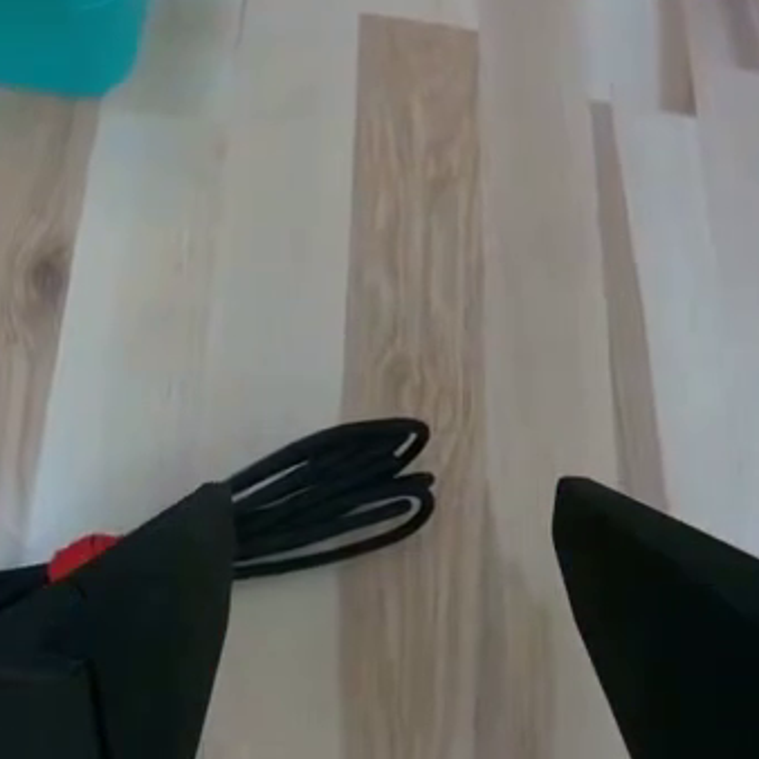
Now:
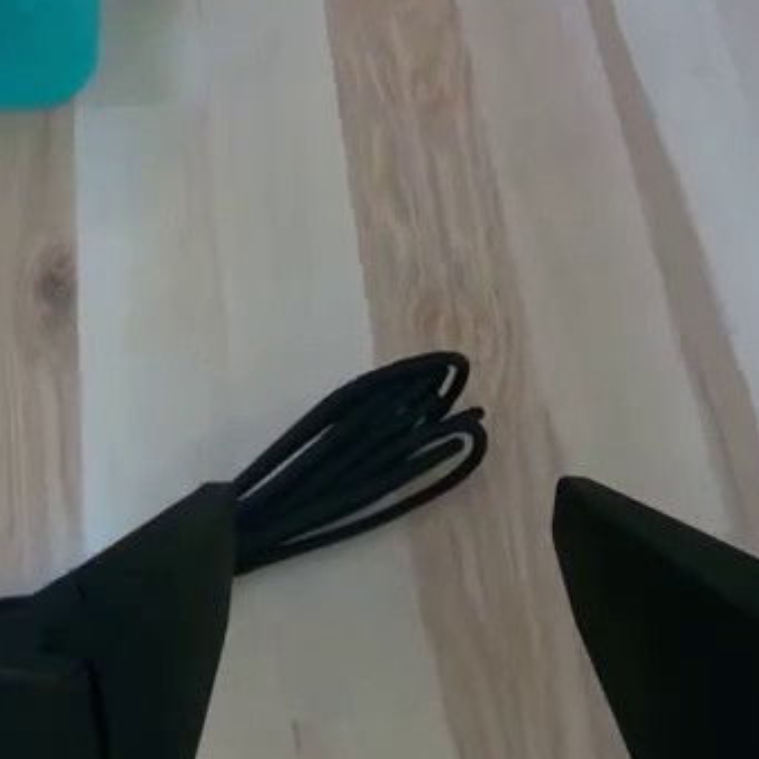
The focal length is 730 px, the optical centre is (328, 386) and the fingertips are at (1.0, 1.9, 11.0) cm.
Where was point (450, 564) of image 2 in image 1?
[374, 614]
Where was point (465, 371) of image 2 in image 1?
[424, 438]
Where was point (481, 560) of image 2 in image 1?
[403, 615]
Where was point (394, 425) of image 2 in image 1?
[354, 476]
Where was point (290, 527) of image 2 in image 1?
[244, 551]
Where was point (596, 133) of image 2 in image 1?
[578, 238]
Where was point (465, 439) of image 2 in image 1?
[414, 501]
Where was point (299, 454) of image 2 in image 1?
[268, 483]
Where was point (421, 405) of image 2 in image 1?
[380, 462]
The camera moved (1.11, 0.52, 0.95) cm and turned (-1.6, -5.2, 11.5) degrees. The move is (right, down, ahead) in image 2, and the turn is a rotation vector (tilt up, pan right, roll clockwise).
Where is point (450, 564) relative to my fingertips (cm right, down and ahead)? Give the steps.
Match in image 1: (374, 614)
Lens distortion: small
With the camera's turn undone = (374, 614) rotated by (1.6, 5.2, -11.5) degrees = (483, 574)
Shift in x = 483 − 450 = 33 px
Pixels from centre = 483 − 328 = 155 px
Depth = (focal length × move right − pixels from centre × move ahead) / shift = (730 × 1.11 − 155 × 0.95) / 33 = (810.3 − 147.25) / 33 = 663.05 / 33 = 20.1 cm
Right of the camera = (x − centre x) × depth / focal length = (450 − 328) × 20.1 / 730 = 3.4 cm
Down from the camera = (y − centre y) × depth / focal length = (564 − 386) × 20.1 / 730 = 4.9 cm
Offset = (right, down, depth) − fingertips = (3.4, 4.9, 20.1) − (1.0, 1.9, 11.0) = (2.4, 3.0, 9.1) cm
Between the fingers? no
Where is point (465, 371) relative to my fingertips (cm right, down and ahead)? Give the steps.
Match in image 1: (424, 438)
Lens distortion: small
With the camera's turn undone = (424, 438) rotated by (1.6, 5.2, -11.5) degrees = (498, 391)
Shift in x = 498 − 465 = 33 px
Pixels from centre = 498 − 328 = 170 px
Depth = (focal length × move right − pixels from centre × move ahead) / shift = (730 × 1.11 − 170 × 0.95) / 33 = (810.3 − 161.5) / 33 = 648.8 / 33 = 19.7 cm
Right of the camera = (x − centre x) × depth / focal length = (465 − 328) × 19.7 / 730 = 3.7 cm
Down from the camera = (y − centre y) × depth / focal length = (371 − 386) × 19.7 / 730 = -0.4 cm
Offset = (right, down, depth) − fingertips = (3.7, -0.4, 19.7) − (1.0, 1.9, 11.0) = (2.7, -2.3, 8.7) cm
Between the fingers? no
